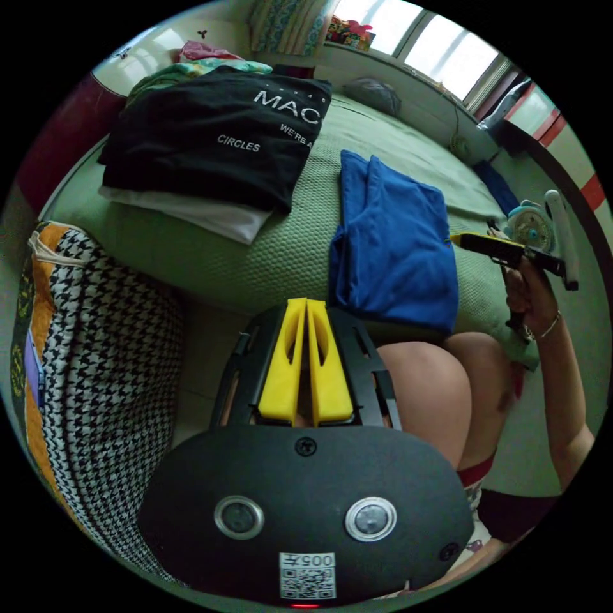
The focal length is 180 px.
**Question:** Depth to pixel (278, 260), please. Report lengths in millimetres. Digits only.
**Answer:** 228

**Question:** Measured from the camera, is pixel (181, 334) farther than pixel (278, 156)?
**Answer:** yes

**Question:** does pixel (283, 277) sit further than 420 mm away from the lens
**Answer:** no

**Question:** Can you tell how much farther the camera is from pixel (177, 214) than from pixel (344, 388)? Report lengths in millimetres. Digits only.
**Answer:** 107

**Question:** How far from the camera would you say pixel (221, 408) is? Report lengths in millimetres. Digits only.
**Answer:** 62

